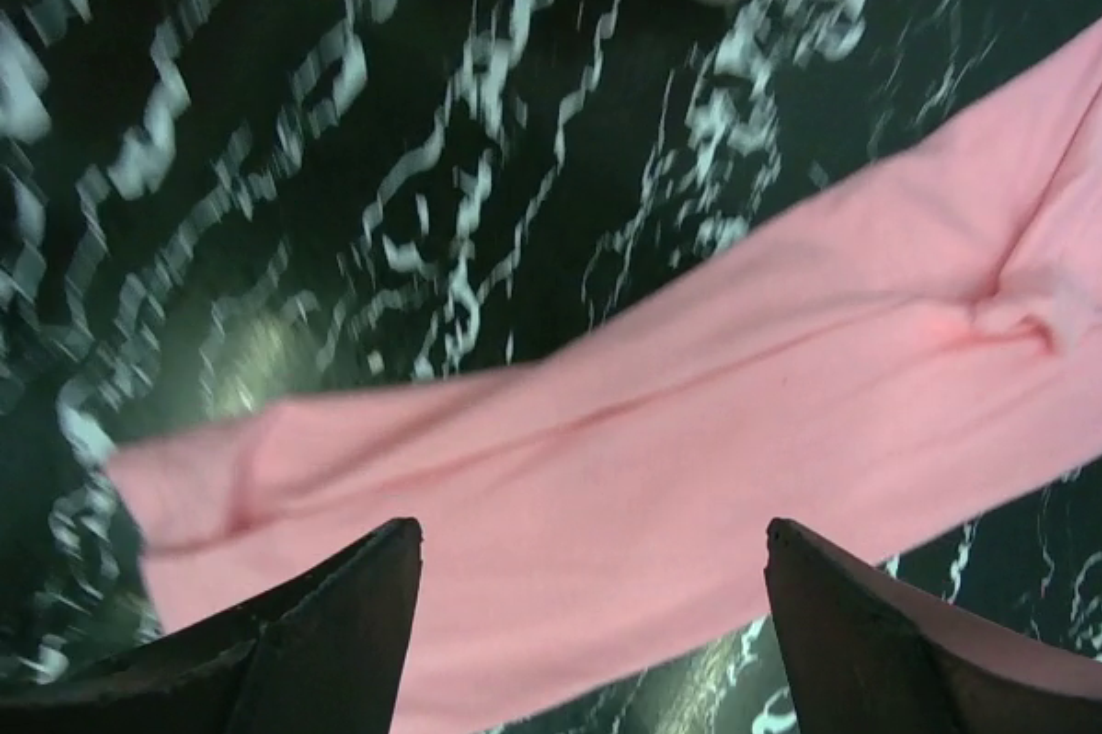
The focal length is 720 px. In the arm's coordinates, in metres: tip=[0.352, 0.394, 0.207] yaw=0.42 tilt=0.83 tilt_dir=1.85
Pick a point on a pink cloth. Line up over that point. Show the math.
Pink cloth: pixel (950, 326)
Where the gripper would land: (534, 468)
Error right in the picture ≈ 0.204 m
Error up in the picture ≈ 0.064 m
Picture right, in the arm's axes = (cos(yaw), sin(yaw)) = (cos(0.42), sin(0.42)) = (0.913, 0.408)
Picture up, in the arm's axes = (-sin(yaw), cos(yaw)) = (-0.408, 0.913)
Move = error right × picture right + error up × picture up = 0.204 × (0.913, 0.408) + 0.064 × (-0.408, 0.913) = (0.160, 0.142) m
New position = tip + move = (0.352, 0.394) + (0.160, 0.142) = (0.512, 0.536) m
Length of the move = √(0.160² + 0.142²) = 0.214 m
Lined up to begin with (within 0.02 m)? 0.214 ≥ 0.02, so no
